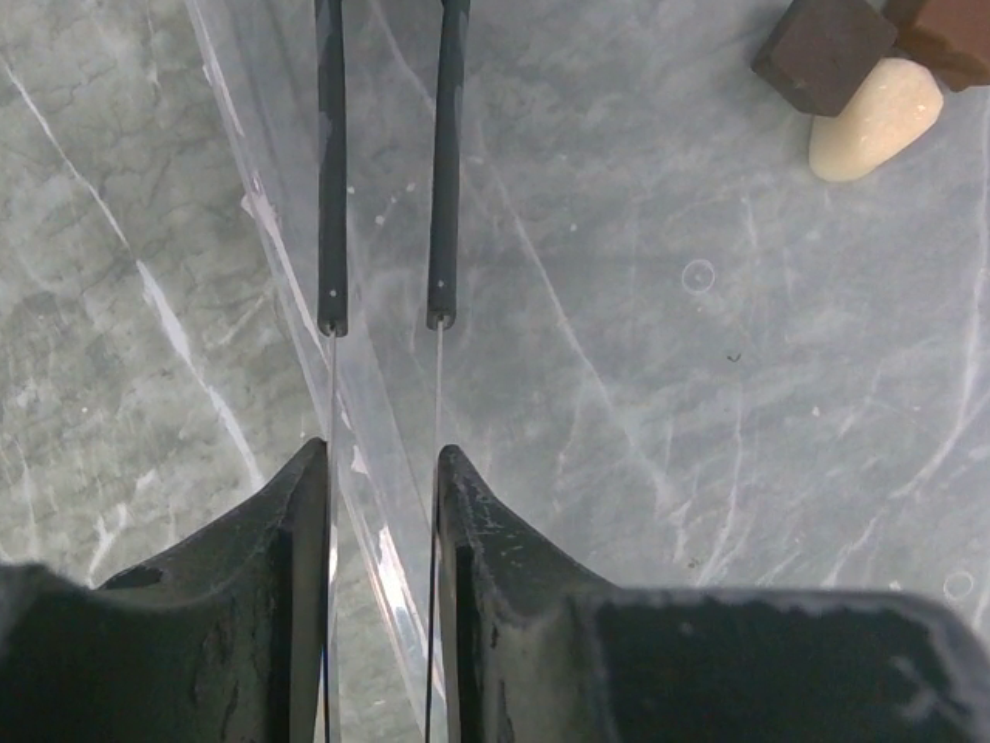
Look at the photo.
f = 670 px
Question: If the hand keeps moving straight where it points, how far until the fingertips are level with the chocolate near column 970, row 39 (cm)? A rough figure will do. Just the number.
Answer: 10

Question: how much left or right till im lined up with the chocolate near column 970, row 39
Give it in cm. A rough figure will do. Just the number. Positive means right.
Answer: +15

